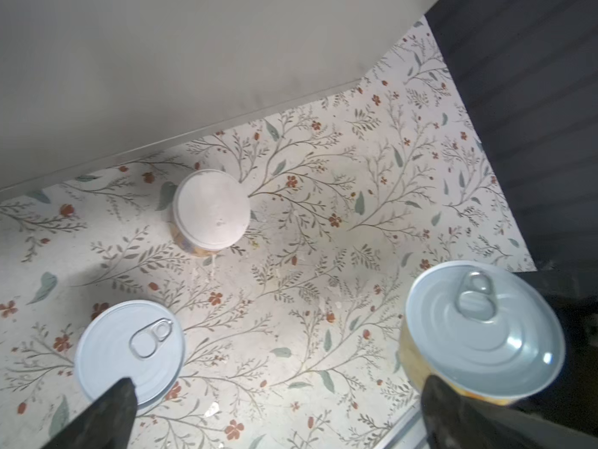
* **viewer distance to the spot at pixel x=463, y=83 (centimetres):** 62.5
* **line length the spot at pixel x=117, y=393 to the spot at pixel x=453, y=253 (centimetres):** 49.6
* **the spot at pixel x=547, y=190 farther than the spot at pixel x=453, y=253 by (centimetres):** 9.8
